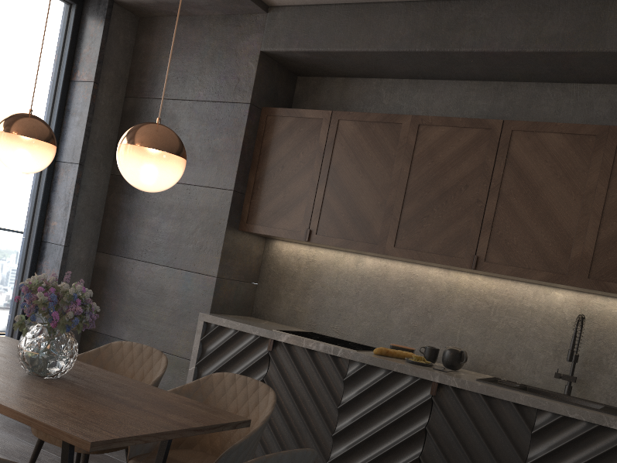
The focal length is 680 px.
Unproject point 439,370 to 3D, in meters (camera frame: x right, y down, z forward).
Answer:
(0.74, 0.78, 3.81)

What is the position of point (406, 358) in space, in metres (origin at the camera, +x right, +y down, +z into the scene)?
(0.57, 0.74, 3.95)

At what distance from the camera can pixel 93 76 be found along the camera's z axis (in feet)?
16.6

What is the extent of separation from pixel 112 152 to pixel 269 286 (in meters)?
1.59

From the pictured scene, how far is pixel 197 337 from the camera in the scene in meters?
4.53

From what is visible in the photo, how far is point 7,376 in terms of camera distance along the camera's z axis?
7.92 feet

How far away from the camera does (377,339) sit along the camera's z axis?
452cm

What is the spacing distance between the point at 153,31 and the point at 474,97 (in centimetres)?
245

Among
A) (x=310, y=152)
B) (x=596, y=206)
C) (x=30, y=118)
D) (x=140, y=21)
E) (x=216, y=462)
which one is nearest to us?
(x=216, y=462)

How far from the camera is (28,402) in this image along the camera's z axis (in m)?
2.12

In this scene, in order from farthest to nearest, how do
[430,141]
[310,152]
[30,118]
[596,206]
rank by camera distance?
1. [310,152]
2. [430,141]
3. [596,206]
4. [30,118]

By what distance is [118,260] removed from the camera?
5155 millimetres

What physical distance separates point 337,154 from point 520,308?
1.50 m

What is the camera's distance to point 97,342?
5146 mm

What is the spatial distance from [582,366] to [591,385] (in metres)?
0.12

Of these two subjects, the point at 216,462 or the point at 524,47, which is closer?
the point at 216,462

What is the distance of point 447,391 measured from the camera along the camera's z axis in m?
3.66

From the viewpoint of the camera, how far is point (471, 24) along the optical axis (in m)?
4.02

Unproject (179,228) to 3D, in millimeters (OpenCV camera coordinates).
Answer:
(-913, -16, 4892)

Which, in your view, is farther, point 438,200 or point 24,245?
point 24,245

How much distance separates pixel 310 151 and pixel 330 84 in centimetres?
68

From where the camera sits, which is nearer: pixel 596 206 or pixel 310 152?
pixel 596 206

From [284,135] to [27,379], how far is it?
272cm
